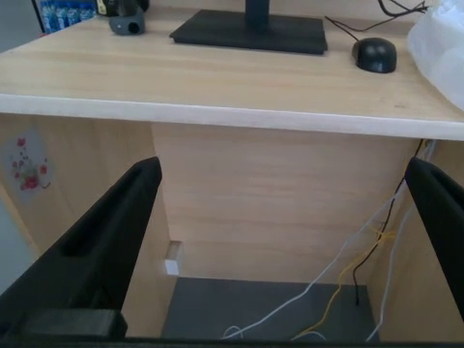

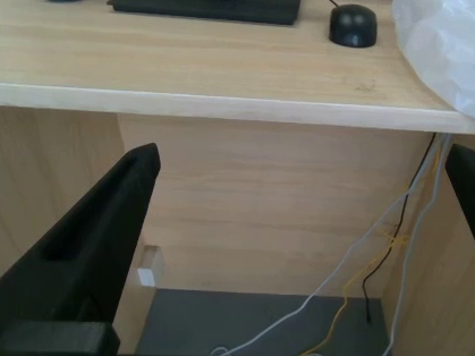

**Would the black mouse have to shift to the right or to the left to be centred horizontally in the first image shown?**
Left.

